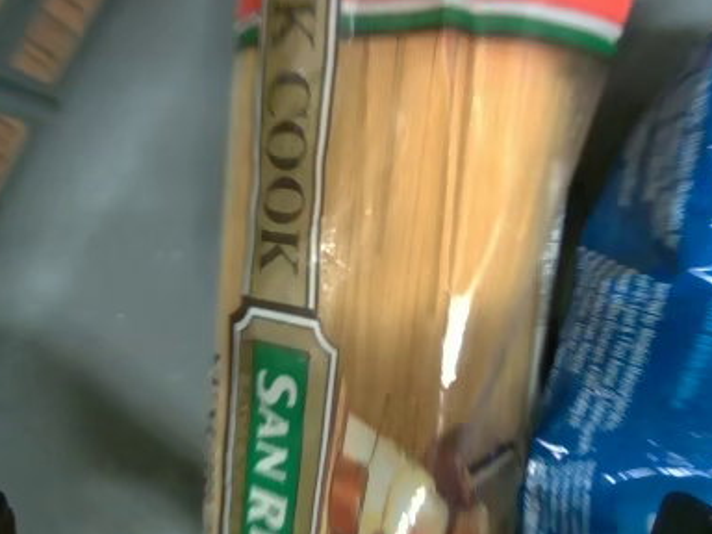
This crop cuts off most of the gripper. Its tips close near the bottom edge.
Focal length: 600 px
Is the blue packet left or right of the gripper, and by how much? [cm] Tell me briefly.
Should be 6.5 centimetres right.

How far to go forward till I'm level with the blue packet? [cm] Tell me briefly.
1.6 centimetres more.

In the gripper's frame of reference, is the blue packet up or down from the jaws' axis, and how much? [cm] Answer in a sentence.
The blue packet is 1.4 centimetres up.

